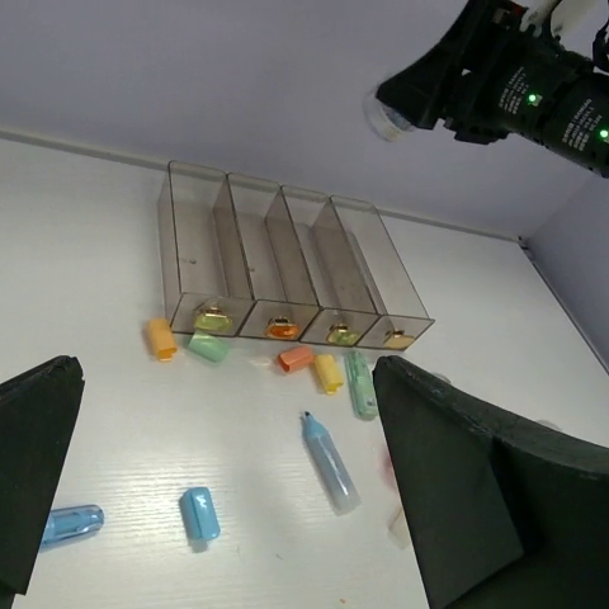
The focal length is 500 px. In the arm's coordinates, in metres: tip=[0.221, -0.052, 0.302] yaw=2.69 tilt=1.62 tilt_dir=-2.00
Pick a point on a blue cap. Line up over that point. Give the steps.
Blue cap: pixel (201, 523)
Where the gripper would land: (99, 594)
Offset right in the picture ≈ 0.070 m
Offset up in the picture ≈ 0.055 m
Picture right, in the arm's axes = (cos(yaw), sin(yaw)) = (cos(2.69), sin(2.69)) = (-0.900, 0.436)
Picture up, in the arm's axes = (-sin(yaw), cos(yaw)) = (-0.436, -0.900)
Move = offset right * picture right + offset up * picture up = 0.070 * (-0.900, 0.436) + 0.055 * (-0.436, -0.900) = (-0.087, -0.019) m
Goal = tip + move = (0.221, -0.052) + (-0.087, -0.019) = (0.134, -0.071) m
Length of the move = sqrt((-0.087)^2 + (-0.019)^2) = 0.089 m
Lined up already (within 0.02 m)? 0.089 >= 0.02, so no
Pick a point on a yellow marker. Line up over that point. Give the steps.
Yellow marker: pixel (327, 371)
Where the gripper would land: (99, 594)
Offset right in the picture ≈ 0.205 m
Offset up in the picture ≈ 0.236 m
Picture right, in the arm's axes = (cos(yaw), sin(yaw)) = (cos(2.69), sin(2.69)) = (-0.900, 0.436)
Picture up, in the arm's axes = (-sin(yaw), cos(yaw)) = (-0.436, -0.900)
Move = offset right * picture right + offset up * picture up = 0.205 * (-0.900, 0.436) + 0.236 * (-0.436, -0.900) = (-0.287, -0.123) m
Goal = tip + move = (0.221, -0.052) + (-0.287, -0.123) = (-0.066, -0.175) m
Length of the move = sqrt((-0.287)^2 + (-0.123)^2) = 0.312 m
Lined up already (within 0.02 m)? 0.312 >= 0.02, so no
